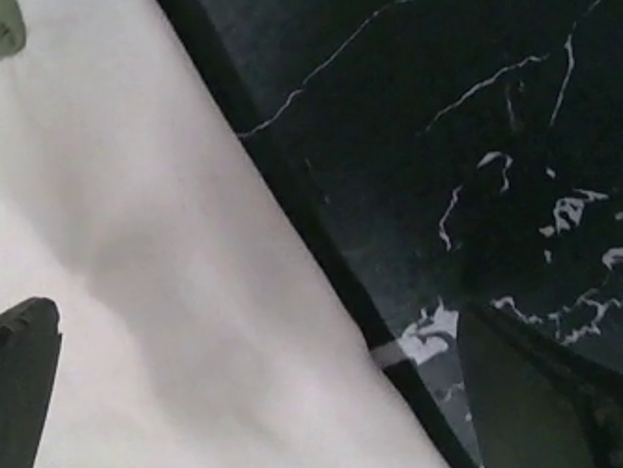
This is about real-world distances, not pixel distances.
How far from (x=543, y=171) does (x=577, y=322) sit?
0.034 meters

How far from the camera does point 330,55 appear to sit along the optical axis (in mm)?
150

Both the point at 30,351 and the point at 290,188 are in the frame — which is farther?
the point at 290,188

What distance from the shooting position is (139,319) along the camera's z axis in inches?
6.56

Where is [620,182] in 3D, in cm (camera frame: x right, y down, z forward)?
(6.2, -1.0, 15.1)

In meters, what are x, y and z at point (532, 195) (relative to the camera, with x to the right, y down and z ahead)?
(0.045, -0.008, 0.154)

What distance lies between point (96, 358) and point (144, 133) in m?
0.056

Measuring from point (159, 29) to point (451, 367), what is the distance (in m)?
0.096

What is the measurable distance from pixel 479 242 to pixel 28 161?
0.323 ft

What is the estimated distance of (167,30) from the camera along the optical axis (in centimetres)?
14.4

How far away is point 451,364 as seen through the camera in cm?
16.6

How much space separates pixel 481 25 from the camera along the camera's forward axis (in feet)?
0.477

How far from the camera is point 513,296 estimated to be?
16.0cm

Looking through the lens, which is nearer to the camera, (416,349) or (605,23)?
(605,23)

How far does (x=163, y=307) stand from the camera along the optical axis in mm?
165

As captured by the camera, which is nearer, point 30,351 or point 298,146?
point 30,351

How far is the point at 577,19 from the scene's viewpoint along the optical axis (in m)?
0.144

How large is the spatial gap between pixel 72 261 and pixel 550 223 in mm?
104

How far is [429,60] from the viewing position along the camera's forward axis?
0.486ft

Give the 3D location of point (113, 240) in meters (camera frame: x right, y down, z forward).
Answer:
(-0.044, 0.001, 0.161)
